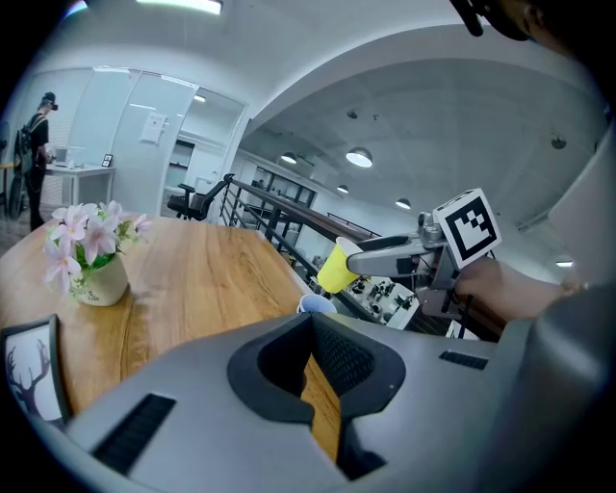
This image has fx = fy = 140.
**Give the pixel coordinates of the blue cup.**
(315, 304)

